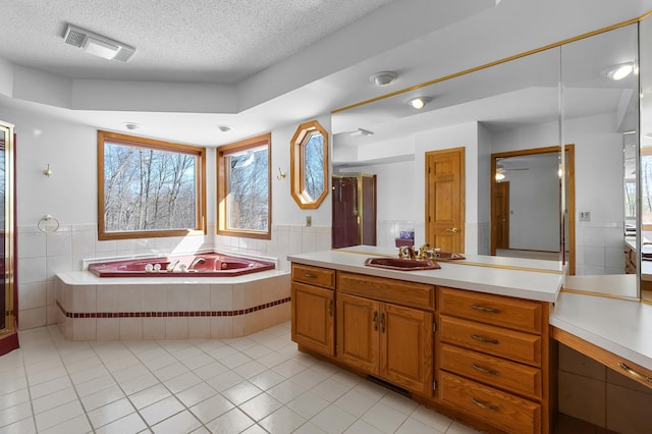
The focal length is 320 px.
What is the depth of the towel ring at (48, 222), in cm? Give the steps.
Edges: (37, 224), (60, 224)
Actual size ~ 22.7 cm
Size in the image = 60 - 37 = 23 px
Depth = focal length * actual size / size in the image = 320 * 22.7 / 23 = 315.8 cm
